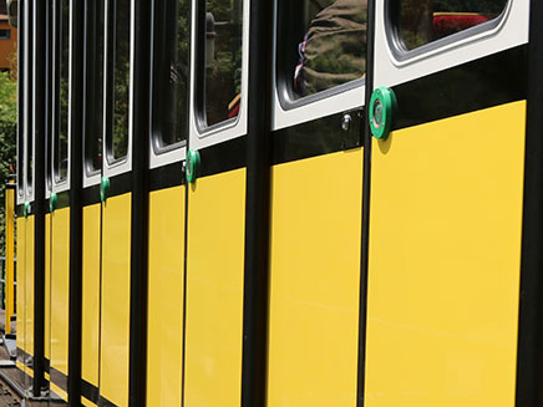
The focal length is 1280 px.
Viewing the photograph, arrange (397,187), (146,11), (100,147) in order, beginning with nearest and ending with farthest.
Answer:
(397,187) < (146,11) < (100,147)

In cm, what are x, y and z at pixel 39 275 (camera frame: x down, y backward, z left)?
(44, -769, 141)

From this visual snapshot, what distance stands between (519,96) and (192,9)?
6.88ft

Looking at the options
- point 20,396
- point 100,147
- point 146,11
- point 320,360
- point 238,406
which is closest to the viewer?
point 320,360

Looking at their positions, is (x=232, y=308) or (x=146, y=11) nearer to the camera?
(x=232, y=308)

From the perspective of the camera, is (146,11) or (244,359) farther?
(146,11)

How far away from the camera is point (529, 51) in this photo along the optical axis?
194 cm

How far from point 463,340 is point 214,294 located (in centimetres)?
155

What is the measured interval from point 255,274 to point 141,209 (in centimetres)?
145

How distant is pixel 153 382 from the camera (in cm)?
448

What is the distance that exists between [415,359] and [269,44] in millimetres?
1179

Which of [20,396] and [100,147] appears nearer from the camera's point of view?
[100,147]

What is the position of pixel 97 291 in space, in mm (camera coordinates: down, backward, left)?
(392, -5624, 768)

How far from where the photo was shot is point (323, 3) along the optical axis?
292 centimetres

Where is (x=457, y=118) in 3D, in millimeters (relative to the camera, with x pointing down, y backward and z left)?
(-144, -2197, -316)

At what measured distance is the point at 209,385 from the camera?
12.0ft

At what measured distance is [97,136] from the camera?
5.75m

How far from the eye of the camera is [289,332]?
305 cm

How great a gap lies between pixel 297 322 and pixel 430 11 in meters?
0.92

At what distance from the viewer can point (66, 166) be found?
6.62 metres

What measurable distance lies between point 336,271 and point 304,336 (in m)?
0.26

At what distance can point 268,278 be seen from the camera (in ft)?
10.5

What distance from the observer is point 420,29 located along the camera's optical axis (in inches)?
95.1
